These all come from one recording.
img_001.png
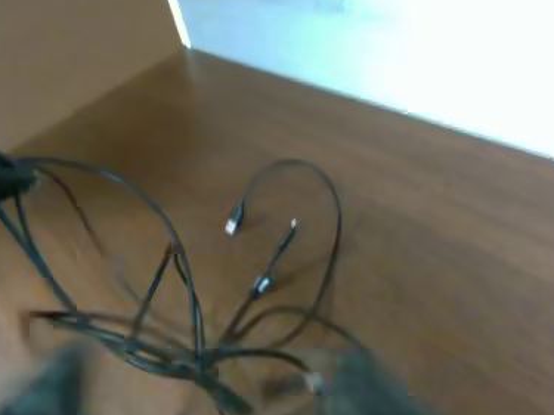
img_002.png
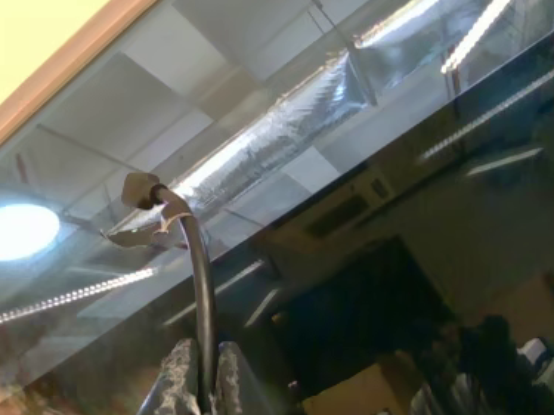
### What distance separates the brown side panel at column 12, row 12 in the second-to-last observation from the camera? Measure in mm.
668 millimetres

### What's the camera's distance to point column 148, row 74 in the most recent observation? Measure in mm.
877 millimetres

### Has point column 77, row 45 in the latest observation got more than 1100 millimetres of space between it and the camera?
No

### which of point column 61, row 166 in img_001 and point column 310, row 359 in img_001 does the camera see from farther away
Point column 61, row 166 in img_001

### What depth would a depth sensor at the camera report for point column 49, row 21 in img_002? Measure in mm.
842 millimetres

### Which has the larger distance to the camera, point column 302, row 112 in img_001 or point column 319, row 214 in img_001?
Point column 302, row 112 in img_001

